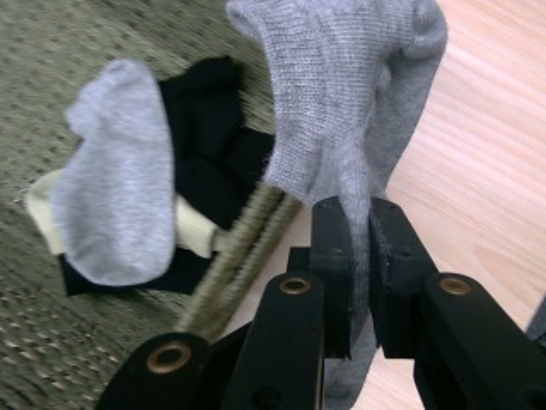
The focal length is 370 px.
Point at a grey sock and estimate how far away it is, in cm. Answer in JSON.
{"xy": [113, 192], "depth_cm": 23.6}
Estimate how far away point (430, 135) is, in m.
0.27
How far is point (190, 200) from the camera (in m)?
0.24
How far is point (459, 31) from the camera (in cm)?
27.7
